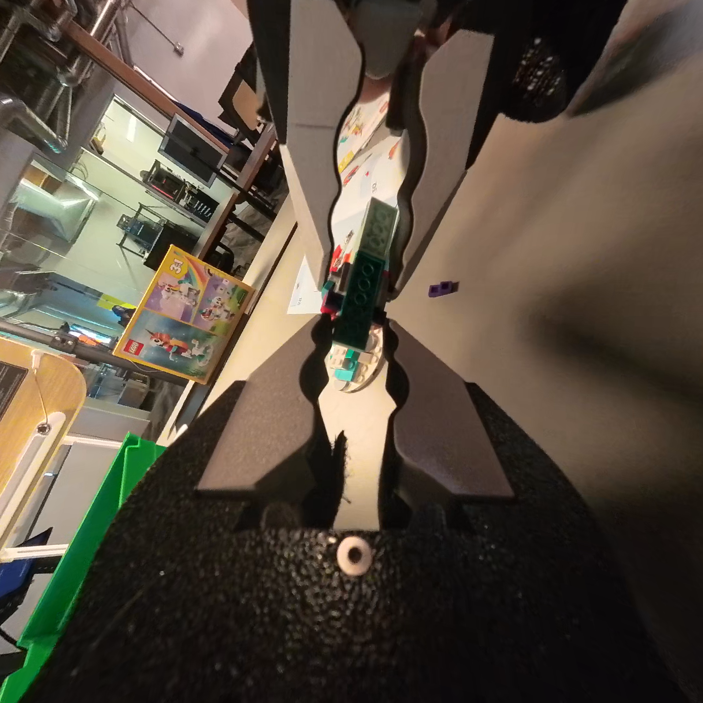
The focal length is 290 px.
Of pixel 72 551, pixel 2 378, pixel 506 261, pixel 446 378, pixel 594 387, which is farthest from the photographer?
pixel 2 378

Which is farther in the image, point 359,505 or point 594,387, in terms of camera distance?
point 359,505

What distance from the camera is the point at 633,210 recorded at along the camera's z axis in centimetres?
13.6

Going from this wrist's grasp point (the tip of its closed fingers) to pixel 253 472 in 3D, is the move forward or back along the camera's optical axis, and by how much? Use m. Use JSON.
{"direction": "back", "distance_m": 0.085}

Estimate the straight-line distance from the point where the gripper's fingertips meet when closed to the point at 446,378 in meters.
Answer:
0.069

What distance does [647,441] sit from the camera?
10.4cm

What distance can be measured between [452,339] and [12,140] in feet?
17.871

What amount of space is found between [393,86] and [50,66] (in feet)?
19.018

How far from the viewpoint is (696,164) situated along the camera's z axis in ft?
0.409

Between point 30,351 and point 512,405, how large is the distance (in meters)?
0.509

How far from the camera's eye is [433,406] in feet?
0.280

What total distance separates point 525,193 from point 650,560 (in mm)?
189

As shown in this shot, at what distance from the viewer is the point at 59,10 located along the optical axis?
3.193 m

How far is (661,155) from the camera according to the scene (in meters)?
0.137

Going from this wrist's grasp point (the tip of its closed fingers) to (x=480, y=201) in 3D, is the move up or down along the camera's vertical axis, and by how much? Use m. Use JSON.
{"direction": "up", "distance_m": 0.091}

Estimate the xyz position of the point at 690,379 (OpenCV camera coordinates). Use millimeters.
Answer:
(117, 10, 102)

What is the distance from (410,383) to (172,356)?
502 mm

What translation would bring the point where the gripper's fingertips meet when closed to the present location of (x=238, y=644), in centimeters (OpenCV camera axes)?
(-1.6, 5.5, -11.2)

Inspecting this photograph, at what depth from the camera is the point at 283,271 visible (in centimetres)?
46.7

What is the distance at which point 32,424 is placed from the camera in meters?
0.349

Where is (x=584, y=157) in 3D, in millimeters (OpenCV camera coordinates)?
(130, -108, 164)

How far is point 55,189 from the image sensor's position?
4672 millimetres

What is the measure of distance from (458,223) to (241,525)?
229mm

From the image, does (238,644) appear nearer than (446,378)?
Yes

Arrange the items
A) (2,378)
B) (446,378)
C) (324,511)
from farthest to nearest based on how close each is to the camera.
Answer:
(2,378)
(324,511)
(446,378)

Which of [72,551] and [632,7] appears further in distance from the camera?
[72,551]

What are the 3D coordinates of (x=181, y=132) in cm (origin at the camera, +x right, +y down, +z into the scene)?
(-97.4, -125.8, 169.3)
